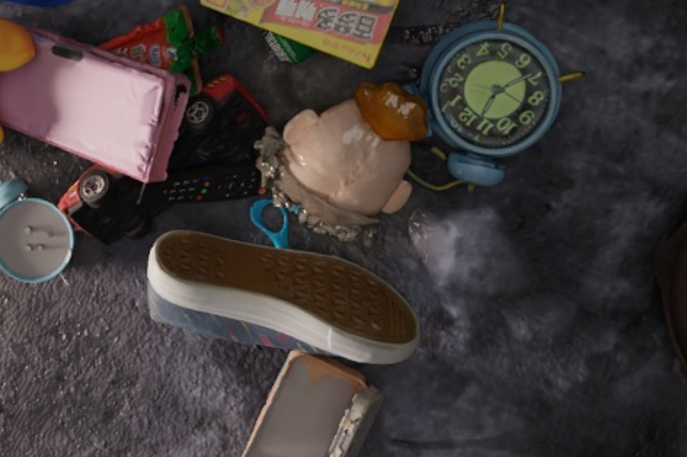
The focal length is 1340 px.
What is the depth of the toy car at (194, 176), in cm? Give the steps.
Edge pixels: (84, 233), (259, 104)
Real span parallel to the image plane ≈ 18.7 cm
Span in pixels = √((259 - 84)² + (233 - 104)²) = 217 px
Distance = focal length × real span / span in pixels = 1340 × 18.7 / 217 = 115.5 cm
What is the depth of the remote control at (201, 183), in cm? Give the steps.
Edge pixels: (143, 191), (261, 178)
Real span parallel to the image plane ≈ 10.1 cm
Span in pixels = √((261 - 143)² + (191 - 178)²) = 119 px
Distance = focal length × real span / span in pixels = 1340 × 10.1 / 119 = 113.7 cm
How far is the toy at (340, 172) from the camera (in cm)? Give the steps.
Edge pixels: (256, 162), (411, 162)
Real span parallel to the image plane ≈ 12.8 cm
Span in pixels = 411 - 256 = 155 px
Distance = focal length × real span / span in pixels = 1340 × 12.8 / 155 = 110.7 cm
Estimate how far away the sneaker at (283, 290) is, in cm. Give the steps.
Edge pixels: (146, 274), (418, 322)
Real span parallel to the image plane ≈ 23.4 cm
Span in pixels = √((418 - 146)² + (322 - 274)²) = 276 px
Distance = focal length × real span / span in pixels = 1340 × 23.4 / 276 = 113.6 cm
